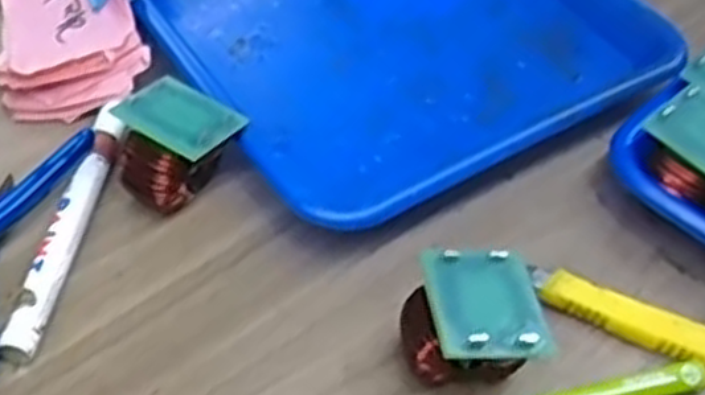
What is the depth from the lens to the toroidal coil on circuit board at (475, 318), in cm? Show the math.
Edges: (399, 329), (548, 329)
Real size parallel to the image plane ≈ 5.8 cm
Size in the image = 548 − 399 = 149 px
Focal length ≈ 980 px
Depth = focal length × real size / size in the image = 980 × 5.8 / 149 = 38.1 cm
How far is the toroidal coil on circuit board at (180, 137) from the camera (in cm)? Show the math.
Edges: (212, 97), (140, 203)
Real size parallel to the image plane ≈ 5.8 cm
Size in the image = √((212 − 140)² + (203 − 97)²) = 128 px
Depth = focal length × real size / size in the image = 980 × 5.8 / 128 = 44.4 cm
